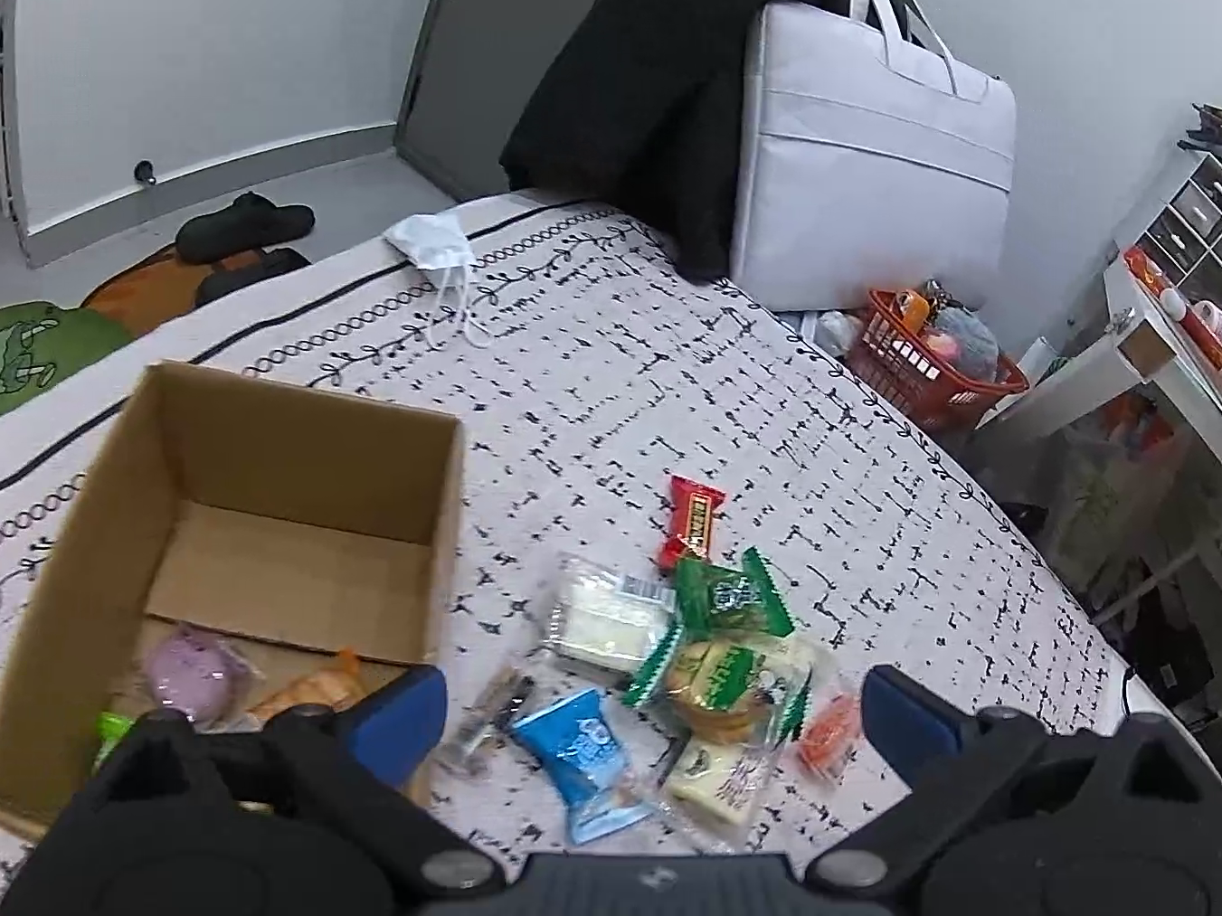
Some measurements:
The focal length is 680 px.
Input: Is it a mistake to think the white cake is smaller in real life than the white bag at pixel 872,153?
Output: no
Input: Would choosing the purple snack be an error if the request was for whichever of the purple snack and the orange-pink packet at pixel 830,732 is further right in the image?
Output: yes
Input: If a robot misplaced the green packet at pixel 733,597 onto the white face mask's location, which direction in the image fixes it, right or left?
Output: right
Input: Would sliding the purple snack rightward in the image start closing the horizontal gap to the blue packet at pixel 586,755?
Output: yes
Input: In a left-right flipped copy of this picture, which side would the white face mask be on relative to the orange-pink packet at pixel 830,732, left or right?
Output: right
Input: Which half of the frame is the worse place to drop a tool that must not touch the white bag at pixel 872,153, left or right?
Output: right
